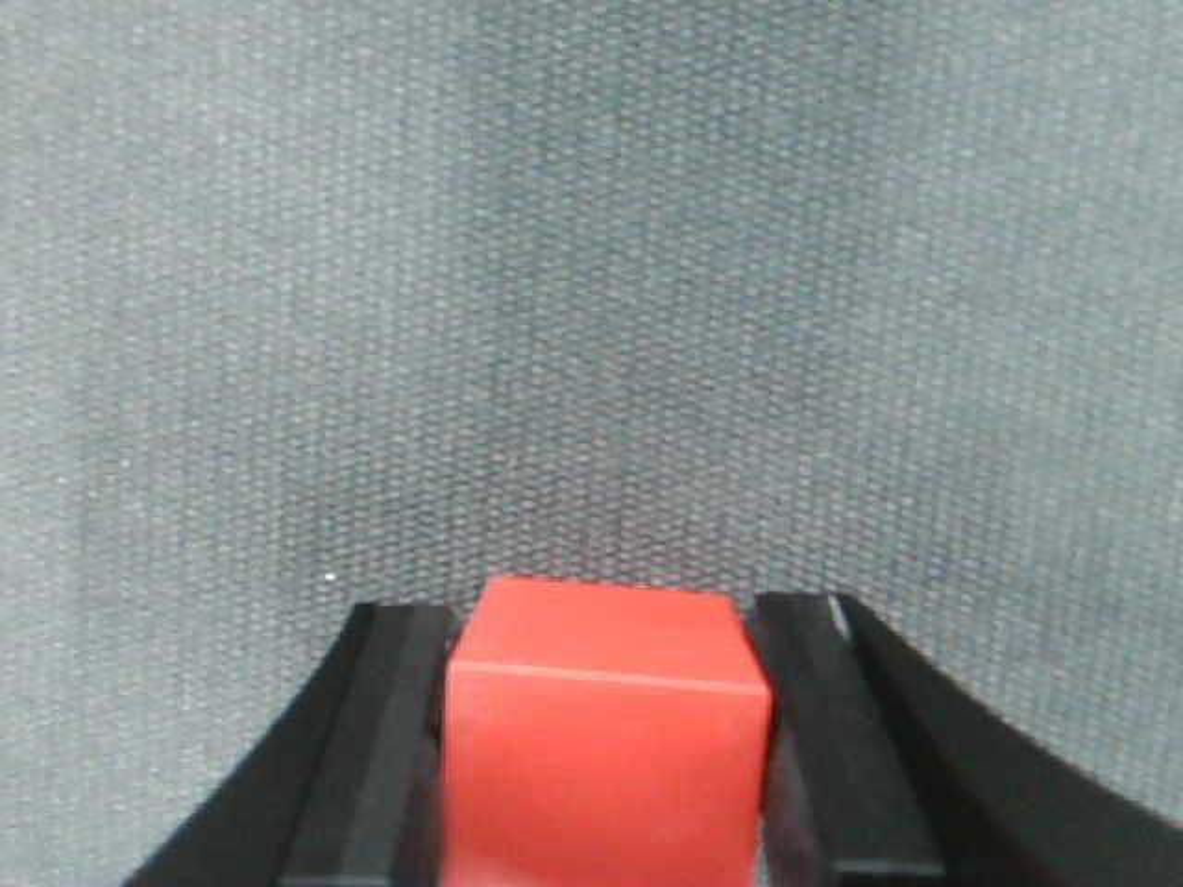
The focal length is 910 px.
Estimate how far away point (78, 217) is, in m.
0.136
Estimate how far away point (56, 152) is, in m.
0.136
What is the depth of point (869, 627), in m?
0.107
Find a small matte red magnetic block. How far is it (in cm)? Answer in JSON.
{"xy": [605, 706], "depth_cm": 9.9}
